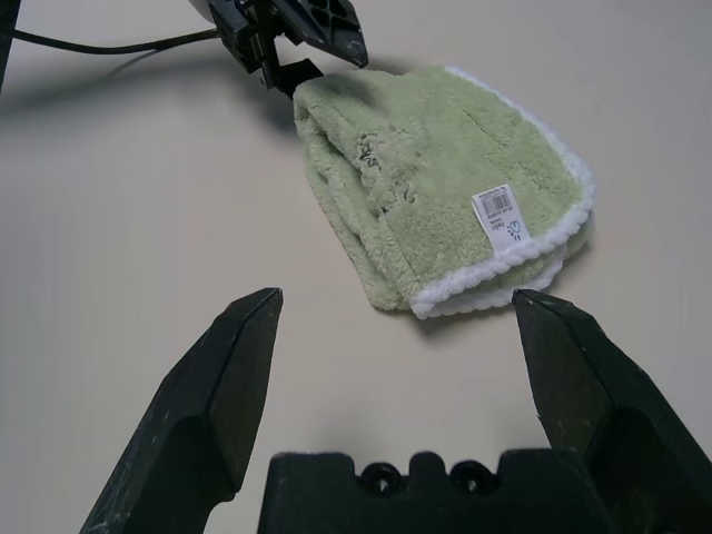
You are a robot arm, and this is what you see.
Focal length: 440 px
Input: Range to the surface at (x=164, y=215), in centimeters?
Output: Its depth is about 24.7 centimeters.
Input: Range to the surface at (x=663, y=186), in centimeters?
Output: Its depth is about 29.7 centimeters.
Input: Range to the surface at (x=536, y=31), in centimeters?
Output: Its depth is about 42.3 centimeters.
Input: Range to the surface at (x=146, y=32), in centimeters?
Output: Its depth is about 36.4 centimeters.
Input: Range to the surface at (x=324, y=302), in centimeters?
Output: Its depth is about 22.1 centimeters.
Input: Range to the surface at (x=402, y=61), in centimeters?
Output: Its depth is about 36.7 centimeters.
